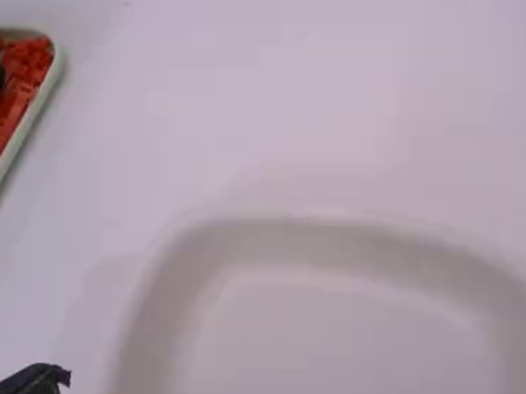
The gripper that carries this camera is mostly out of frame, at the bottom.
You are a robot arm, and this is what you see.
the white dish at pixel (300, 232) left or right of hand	left
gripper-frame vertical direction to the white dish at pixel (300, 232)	down
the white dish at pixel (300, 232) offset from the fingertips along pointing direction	7 inches
